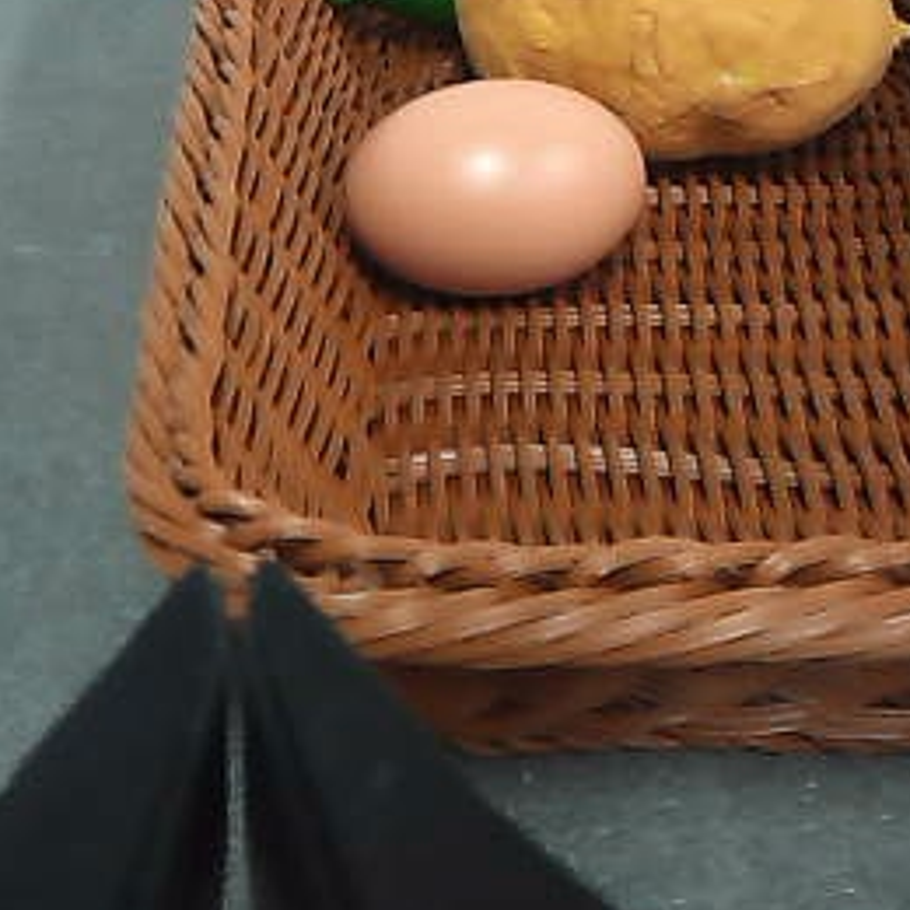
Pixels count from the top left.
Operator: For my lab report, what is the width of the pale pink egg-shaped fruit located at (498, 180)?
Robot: Around 4.2 cm
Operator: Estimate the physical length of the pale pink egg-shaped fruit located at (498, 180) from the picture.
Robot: Around 6.0 cm
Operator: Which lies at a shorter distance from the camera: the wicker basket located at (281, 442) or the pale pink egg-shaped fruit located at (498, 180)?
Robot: The wicker basket
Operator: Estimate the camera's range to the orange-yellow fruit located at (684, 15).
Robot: Around 32.5 cm
